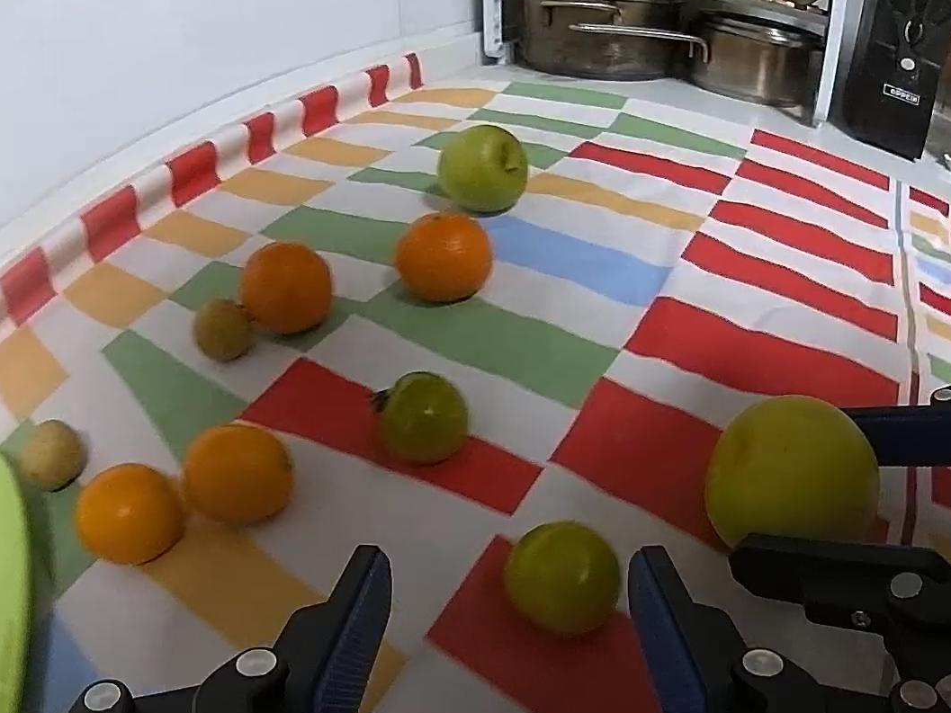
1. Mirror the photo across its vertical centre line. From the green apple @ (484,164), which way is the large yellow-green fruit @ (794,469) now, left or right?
left
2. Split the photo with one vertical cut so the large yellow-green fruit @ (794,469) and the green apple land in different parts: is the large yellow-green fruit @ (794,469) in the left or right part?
right
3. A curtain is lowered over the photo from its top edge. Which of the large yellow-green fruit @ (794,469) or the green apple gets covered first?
the green apple
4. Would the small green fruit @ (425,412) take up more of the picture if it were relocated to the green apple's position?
no
